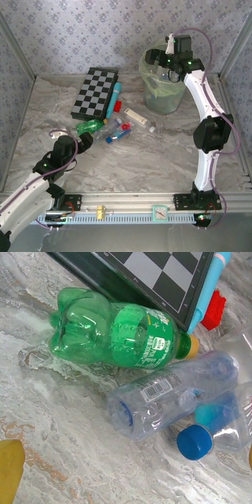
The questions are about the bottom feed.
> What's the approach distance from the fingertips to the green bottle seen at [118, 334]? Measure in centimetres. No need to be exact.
11 centimetres
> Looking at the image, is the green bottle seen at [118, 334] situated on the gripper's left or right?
left
